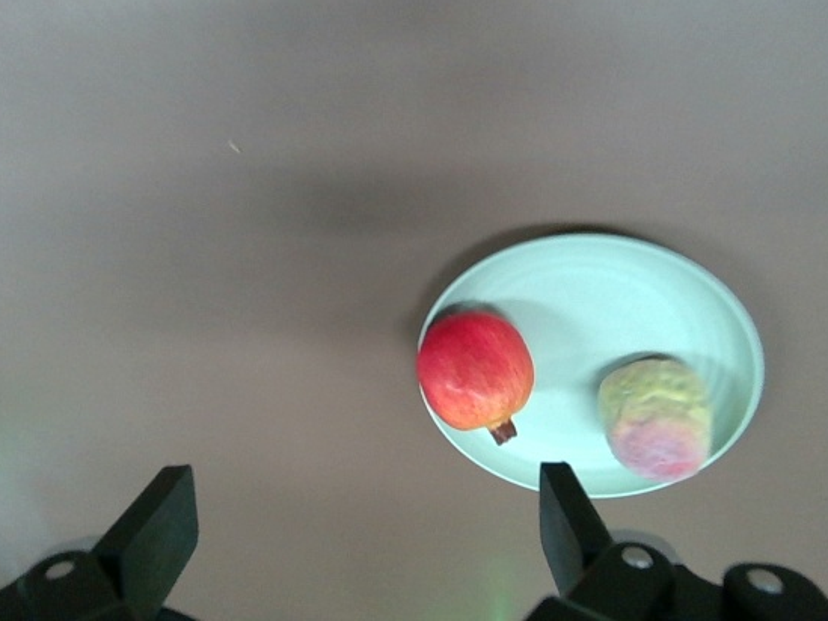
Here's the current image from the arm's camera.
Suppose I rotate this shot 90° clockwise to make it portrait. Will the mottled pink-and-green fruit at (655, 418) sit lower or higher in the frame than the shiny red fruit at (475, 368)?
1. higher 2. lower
2. lower

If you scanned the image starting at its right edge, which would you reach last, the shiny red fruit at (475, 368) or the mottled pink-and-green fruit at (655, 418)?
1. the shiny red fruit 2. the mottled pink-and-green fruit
1. the shiny red fruit

